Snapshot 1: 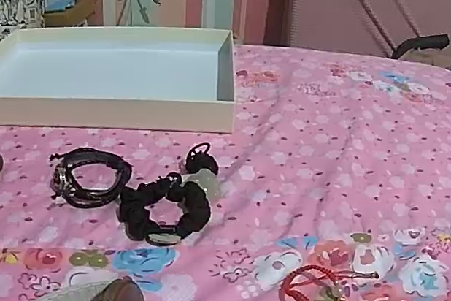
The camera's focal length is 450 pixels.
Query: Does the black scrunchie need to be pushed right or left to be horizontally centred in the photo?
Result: right
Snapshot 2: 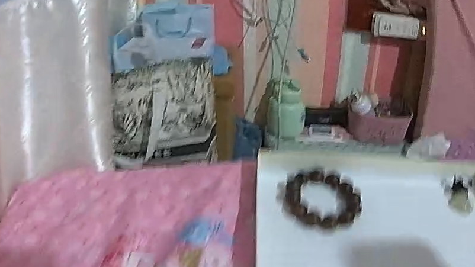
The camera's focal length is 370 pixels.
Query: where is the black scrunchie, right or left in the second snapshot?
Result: right
